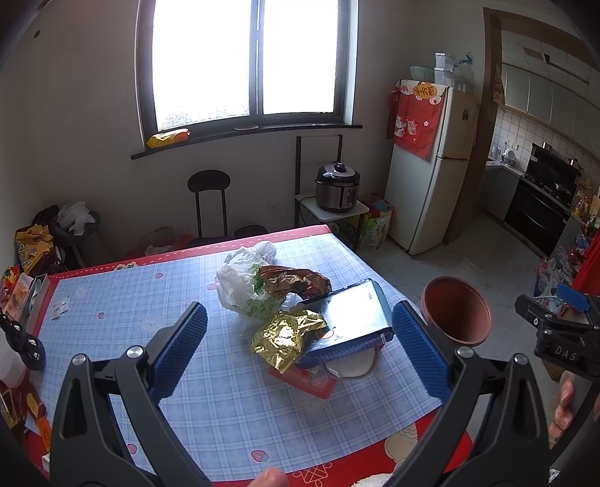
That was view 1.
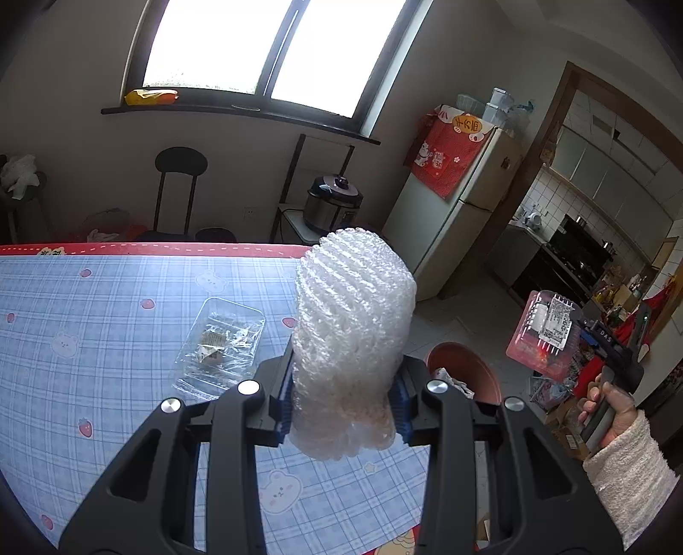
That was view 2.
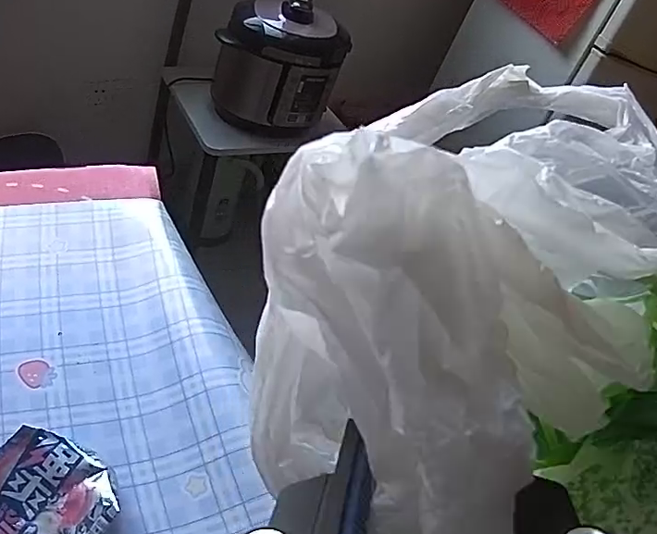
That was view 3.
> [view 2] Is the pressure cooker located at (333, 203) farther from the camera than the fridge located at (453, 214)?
no
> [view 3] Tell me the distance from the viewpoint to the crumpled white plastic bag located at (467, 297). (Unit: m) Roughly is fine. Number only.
0.09
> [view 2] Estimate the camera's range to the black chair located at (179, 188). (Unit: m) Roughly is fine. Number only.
1.10
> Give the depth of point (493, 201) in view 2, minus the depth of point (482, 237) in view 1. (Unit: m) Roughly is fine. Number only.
-0.55
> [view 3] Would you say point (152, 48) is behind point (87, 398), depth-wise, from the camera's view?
yes
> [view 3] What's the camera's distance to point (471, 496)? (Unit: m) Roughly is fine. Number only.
0.09
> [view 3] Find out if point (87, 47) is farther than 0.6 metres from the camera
yes
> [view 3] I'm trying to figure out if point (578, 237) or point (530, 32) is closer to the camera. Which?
point (578, 237)
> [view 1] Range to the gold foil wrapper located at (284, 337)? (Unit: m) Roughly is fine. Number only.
0.36
